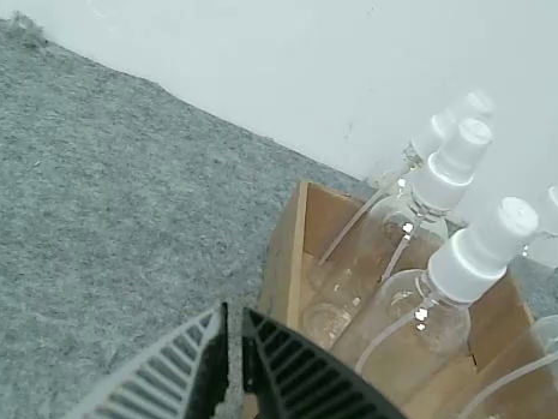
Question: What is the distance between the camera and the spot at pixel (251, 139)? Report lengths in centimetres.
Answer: 53 centimetres.

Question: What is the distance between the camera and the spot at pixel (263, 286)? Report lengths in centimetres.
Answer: 36 centimetres.

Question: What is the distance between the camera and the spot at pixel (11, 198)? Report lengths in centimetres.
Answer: 35 centimetres.

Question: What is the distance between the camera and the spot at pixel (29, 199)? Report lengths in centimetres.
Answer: 35 centimetres.

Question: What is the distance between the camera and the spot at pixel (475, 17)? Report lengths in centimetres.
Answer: 49 centimetres.

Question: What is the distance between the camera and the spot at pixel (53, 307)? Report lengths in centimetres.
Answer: 29 centimetres.

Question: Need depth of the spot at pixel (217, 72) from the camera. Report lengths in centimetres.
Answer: 56 centimetres.

